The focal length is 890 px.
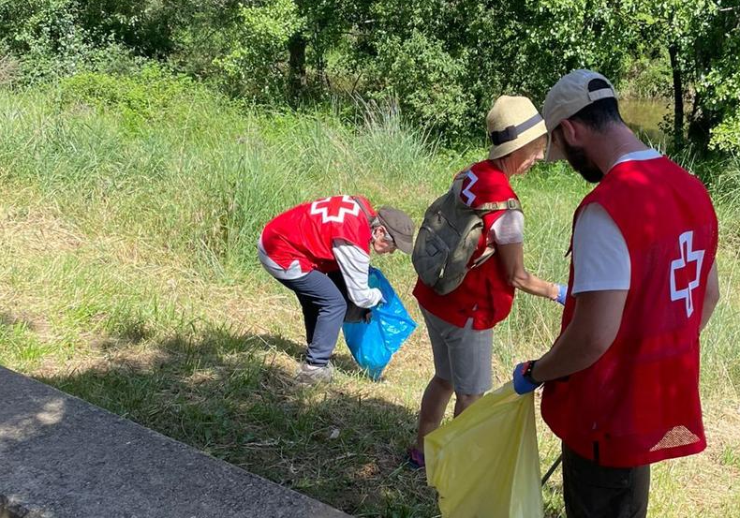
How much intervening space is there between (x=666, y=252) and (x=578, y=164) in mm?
370

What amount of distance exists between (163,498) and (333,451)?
3.01 feet

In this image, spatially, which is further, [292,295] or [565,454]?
[292,295]

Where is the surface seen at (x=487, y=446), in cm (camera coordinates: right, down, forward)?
(35, 56, 264)

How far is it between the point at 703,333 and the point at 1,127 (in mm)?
6494

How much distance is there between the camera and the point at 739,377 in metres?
5.34

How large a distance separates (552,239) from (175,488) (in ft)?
14.9

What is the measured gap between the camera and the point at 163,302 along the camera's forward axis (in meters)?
5.66

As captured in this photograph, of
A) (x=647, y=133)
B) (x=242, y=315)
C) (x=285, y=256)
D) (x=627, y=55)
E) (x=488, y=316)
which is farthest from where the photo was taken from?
(x=647, y=133)

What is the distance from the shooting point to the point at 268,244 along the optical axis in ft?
14.5

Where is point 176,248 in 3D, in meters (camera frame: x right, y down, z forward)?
(-1.42, -0.07, 6.67)

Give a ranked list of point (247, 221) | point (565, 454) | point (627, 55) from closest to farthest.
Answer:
point (565, 454) → point (247, 221) → point (627, 55)

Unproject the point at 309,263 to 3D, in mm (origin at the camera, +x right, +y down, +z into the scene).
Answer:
(-294, 23, 4387)

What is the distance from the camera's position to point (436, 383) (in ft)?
11.8

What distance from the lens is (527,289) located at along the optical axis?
3.29 metres

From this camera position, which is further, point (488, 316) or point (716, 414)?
point (716, 414)

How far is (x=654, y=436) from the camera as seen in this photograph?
7.35ft

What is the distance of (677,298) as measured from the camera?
220cm

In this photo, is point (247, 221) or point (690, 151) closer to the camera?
point (247, 221)

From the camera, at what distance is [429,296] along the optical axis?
3.39 m

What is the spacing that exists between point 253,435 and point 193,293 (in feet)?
7.36

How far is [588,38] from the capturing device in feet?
41.5

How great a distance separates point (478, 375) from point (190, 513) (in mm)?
1173
